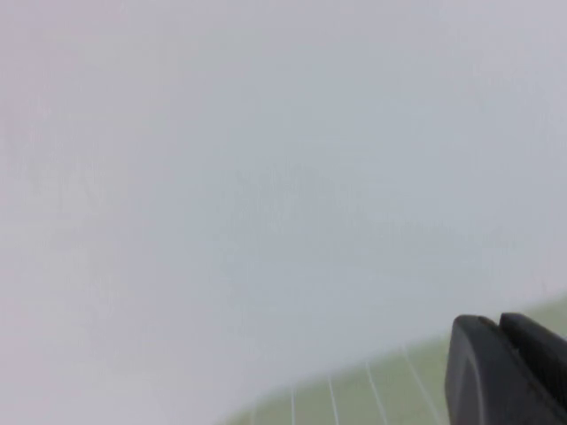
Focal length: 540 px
Q: I need the actual distance from pixel <314, 167> to pixel <97, 141>, not the on-screen one.
A: 198 mm
Q: Are the camera and pixel <391, 167> separated by more than 220 mm? Reply YES or NO.
A: YES
Q: Find the distance between pixel <382, 201> and the camera.
A: 532 mm
Q: Depth reading at pixel <97, 141>?
A: 480 mm
